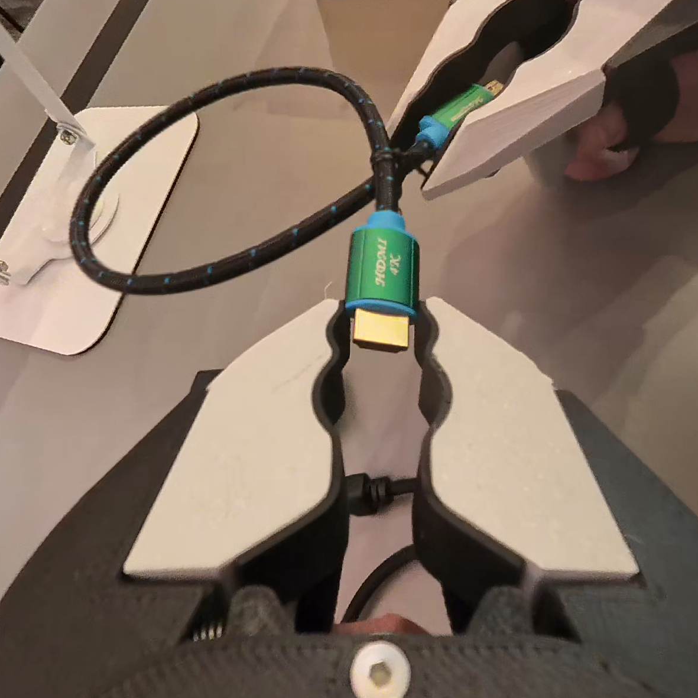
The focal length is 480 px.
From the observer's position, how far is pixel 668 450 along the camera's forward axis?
0.204 metres

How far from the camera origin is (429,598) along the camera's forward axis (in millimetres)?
224

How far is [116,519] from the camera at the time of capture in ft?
0.236

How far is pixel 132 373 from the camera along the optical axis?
34.2 centimetres

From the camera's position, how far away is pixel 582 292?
0.791 ft

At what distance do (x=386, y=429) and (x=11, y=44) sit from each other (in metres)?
0.365

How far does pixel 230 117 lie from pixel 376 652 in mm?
419

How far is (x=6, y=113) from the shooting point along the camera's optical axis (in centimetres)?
53.3

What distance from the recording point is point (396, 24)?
1.173ft

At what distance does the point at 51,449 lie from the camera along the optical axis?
1.140 feet

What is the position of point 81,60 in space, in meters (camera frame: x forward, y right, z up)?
(0.513, -0.272, 0.298)

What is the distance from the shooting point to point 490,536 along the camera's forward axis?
65 millimetres

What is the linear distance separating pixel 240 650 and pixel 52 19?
2.397 feet

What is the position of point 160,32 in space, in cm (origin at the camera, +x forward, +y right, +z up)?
(47.6, -17.9, 30.8)

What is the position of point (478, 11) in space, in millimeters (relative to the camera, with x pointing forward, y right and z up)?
(167, 48, 121)

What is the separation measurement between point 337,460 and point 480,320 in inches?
7.80
